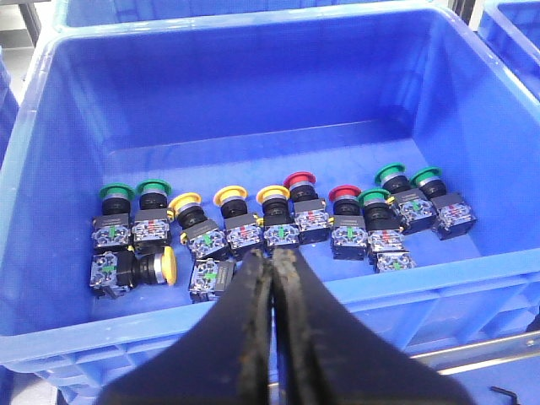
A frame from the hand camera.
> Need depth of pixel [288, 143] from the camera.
54 cm
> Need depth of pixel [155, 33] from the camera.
42 cm
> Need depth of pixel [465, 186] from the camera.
45 cm
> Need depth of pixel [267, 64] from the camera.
47 cm
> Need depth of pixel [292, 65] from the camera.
48 cm
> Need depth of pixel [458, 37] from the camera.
43 cm
